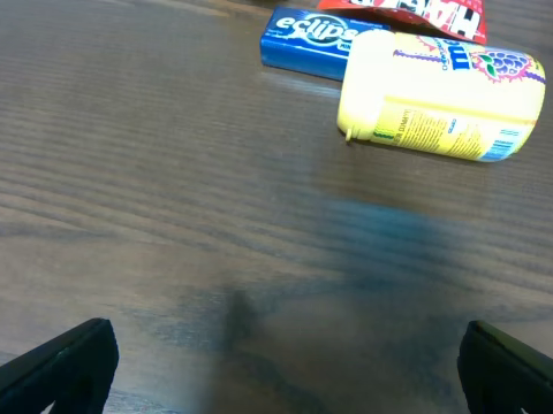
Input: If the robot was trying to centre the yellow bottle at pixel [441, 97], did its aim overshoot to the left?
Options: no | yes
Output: yes
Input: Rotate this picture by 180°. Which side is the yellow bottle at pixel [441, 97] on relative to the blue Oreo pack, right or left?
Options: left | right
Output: left
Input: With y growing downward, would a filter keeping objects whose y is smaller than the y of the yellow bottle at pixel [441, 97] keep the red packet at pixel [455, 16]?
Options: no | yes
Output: yes
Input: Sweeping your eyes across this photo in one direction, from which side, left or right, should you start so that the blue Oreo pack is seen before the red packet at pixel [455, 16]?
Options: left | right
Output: left
